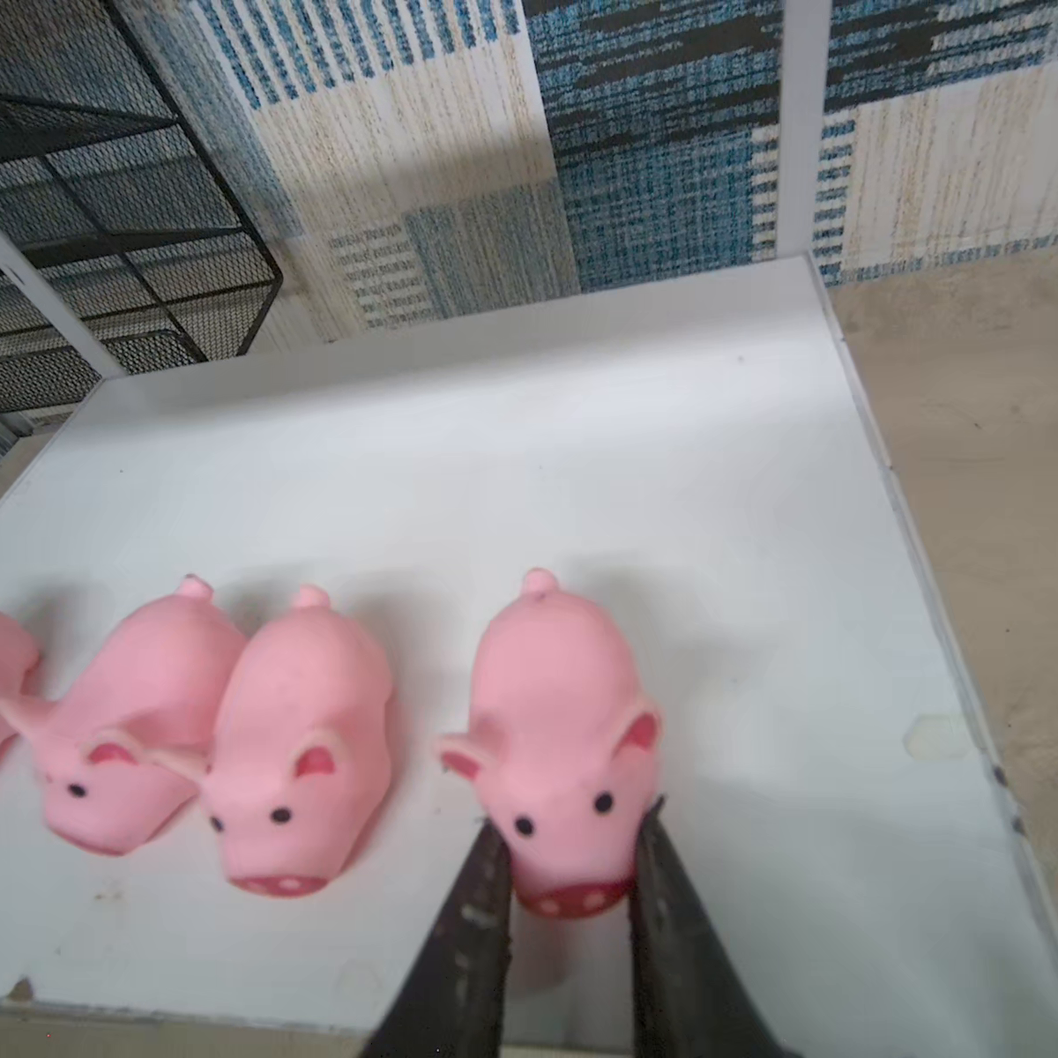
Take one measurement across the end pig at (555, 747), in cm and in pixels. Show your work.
True size ≈ 2.8 cm
Edge pixels: (476, 793), (646, 696)
Apparent size = √((646 - 476)² + (793 - 696)²) = 196 px
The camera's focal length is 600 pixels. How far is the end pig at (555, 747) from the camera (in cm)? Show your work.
Depth = focal length × true size / apparent size = 600 × 2.8 / 196 = 8.6 cm
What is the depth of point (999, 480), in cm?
32.2
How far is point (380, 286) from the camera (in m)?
0.517
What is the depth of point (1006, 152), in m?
0.417
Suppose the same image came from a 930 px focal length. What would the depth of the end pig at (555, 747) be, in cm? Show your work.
Depth = focal length × true size / apparent size = 930 × 2.8 / 196 = 13.3 cm
